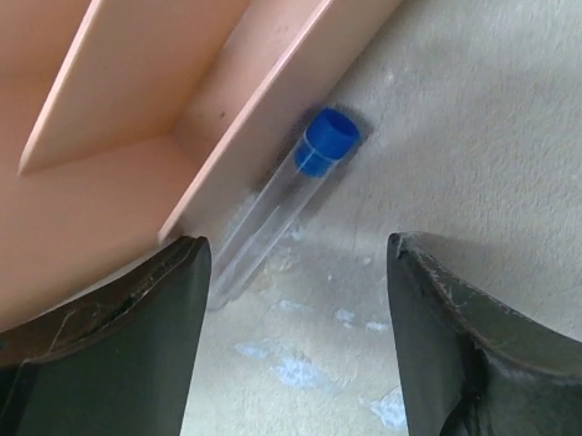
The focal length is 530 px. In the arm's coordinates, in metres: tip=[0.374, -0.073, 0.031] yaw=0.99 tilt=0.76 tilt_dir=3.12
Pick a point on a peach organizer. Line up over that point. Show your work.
Peach organizer: pixel (71, 56)
Spot straight below the gripper: (322, 229)
Offset right in the image ≈ -0.035 m
Offset up in the image ≈ 0.053 m
Image right, in the arm's axes = (cos(yaw), sin(yaw)) = (cos(0.99), sin(0.99)) = (0.549, 0.836)
Image up, in the arm's axes = (-sin(yaw), cos(yaw)) = (-0.836, 0.549)
Move = offset right × image right + offset up × image up = -0.035 × (0.549, 0.836) + 0.053 × (-0.836, 0.549) = (-0.064, 0.000) m
New position = tip + move = (0.374, -0.073) + (-0.064, 0.000) = (0.310, -0.073) m
Distance to move = √((-0.064)² + 0.000²) = 0.064 m
Lined up to begin with (within 0.02 m)? 0.064 ≥ 0.02, so no
